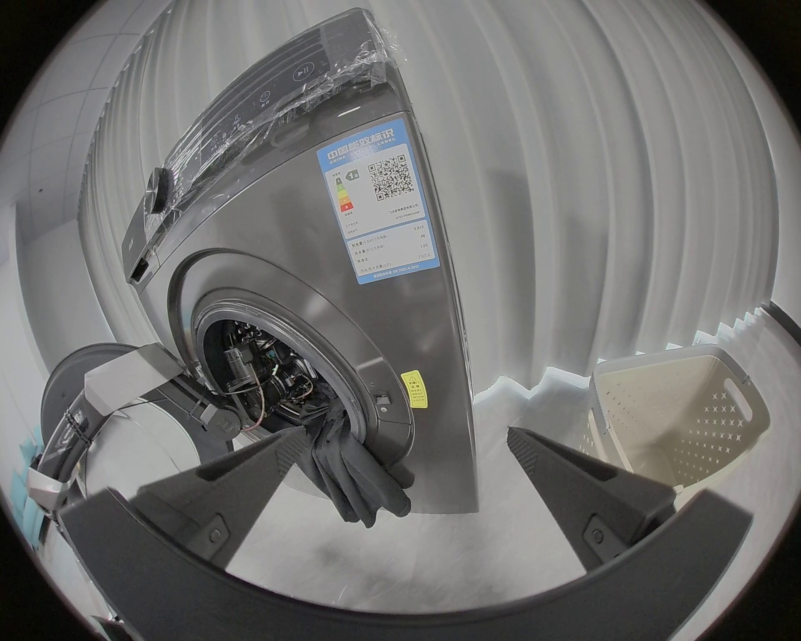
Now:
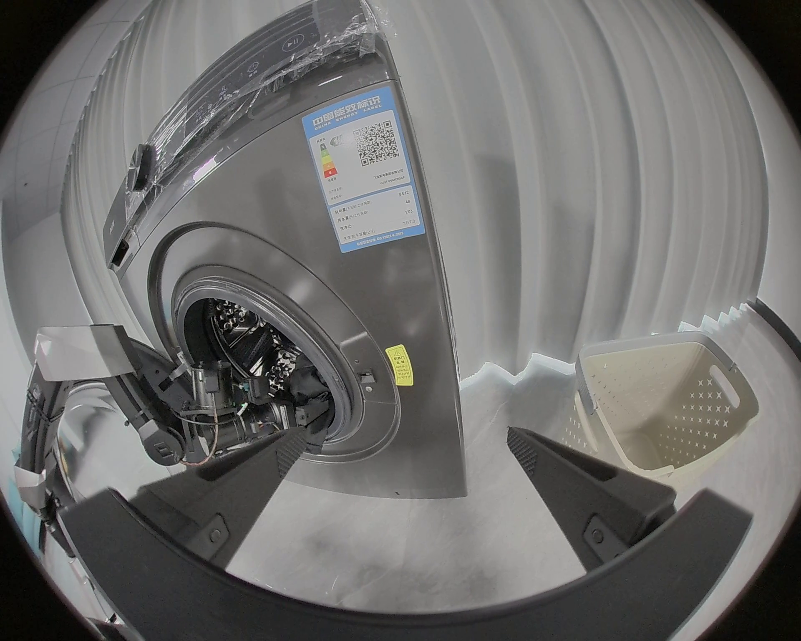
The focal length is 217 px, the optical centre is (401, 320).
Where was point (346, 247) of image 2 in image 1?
[363, 279]
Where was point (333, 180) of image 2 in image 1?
[350, 215]
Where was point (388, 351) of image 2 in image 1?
[403, 376]
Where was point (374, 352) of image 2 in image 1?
[389, 376]
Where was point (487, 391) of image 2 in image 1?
[500, 406]
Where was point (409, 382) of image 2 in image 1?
[424, 405]
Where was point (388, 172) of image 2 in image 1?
[403, 206]
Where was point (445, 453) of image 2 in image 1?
[458, 471]
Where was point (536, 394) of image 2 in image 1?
[550, 408]
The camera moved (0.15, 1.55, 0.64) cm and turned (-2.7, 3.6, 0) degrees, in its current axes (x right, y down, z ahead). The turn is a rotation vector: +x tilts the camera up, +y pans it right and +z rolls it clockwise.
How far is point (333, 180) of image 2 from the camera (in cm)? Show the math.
In image 1: (350, 215)
Lens distortion: too large to triangulate
Depth ≈ 13.6 cm
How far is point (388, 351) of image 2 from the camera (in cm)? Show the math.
In image 1: (403, 376)
Lens distortion: small
With the camera's turn undone = (403, 376) rotated by (2.7, -3.6, 0) degrees = (389, 365)
Shift in y = 365 - 351 = 14 px
Pixels from centre = 365 - 320 = 45 px
Depth = (focal length * move down - pixels from centre * move ahead) / shift = (217 * 1.55 - 45 * 0.64) / 14 = (336.35 - 28.8) / 14 = 307.55 / 14 = 22.0 cm
